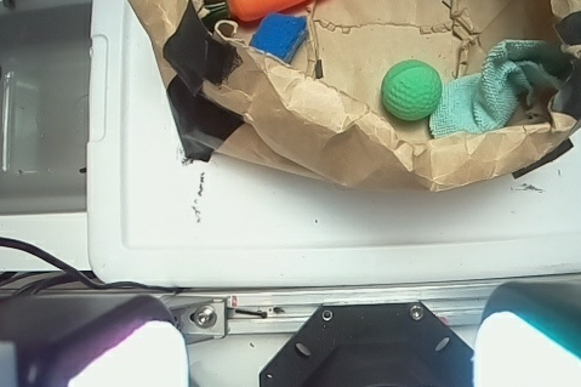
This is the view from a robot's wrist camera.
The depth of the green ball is 26.7 cm.
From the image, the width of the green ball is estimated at 4.1 cm.
